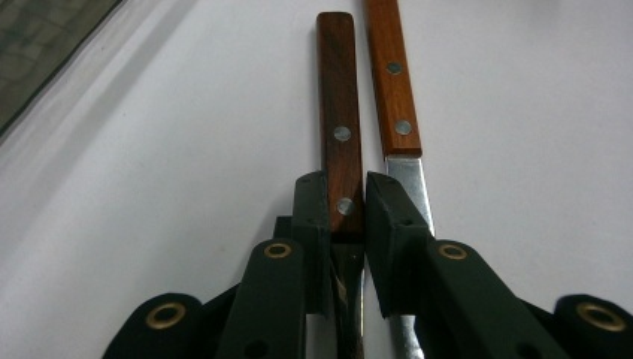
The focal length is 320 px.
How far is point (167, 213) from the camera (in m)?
0.109
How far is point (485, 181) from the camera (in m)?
0.117
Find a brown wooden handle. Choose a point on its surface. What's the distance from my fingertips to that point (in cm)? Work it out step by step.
Where the fingertips would meet: pixel (345, 198), depth ≈ 11.2 cm
Brown wooden handle: pixel (390, 68), depth ≈ 12.4 cm
Ahead = object depth - fingertip depth = 12.4 - 11.2 = 1.2 cm
Right of the fingertips ≈ 1.8 cm
Down from the fingertips ≈ -4.9 cm
Straight-line distance = √(ahead² + right² + down²) = √(1.2² + 1.8² + (-4.9)²) = 5.4 cm
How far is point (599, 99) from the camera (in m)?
0.134
